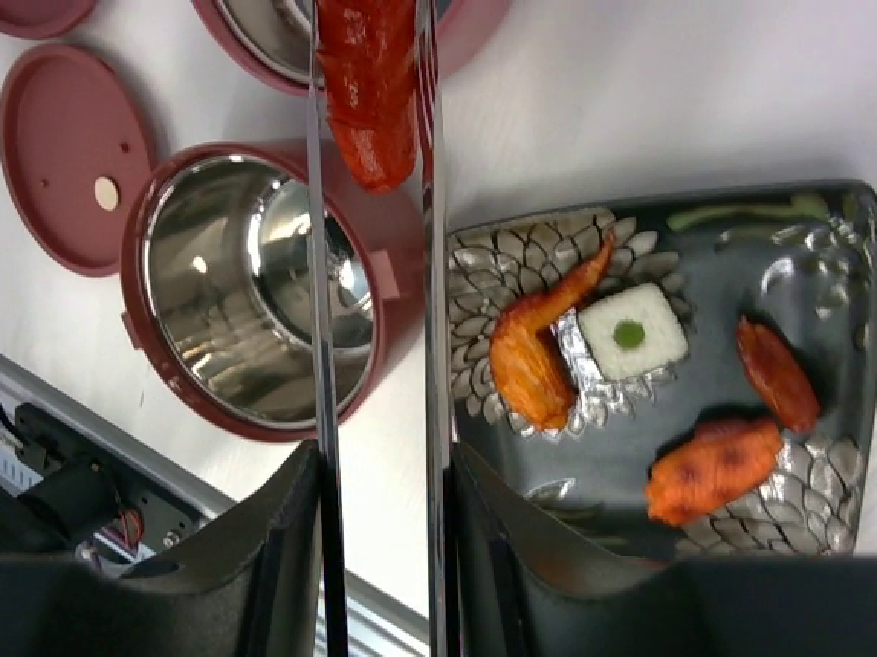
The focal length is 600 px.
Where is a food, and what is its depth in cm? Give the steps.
Position in the image: (773, 370)
Edge pixels: (741, 323), (811, 428)
Size in pixels = √((811 - 741)² + (428 - 323)²) = 126 px
Physical size ≈ 5.8 cm
Depth = focal length × physical size / size in pixels = 600 × 5.8 / 126 = 27.6 cm
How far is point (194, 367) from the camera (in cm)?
32.5
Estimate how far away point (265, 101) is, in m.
0.33
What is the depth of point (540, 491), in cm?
35.0
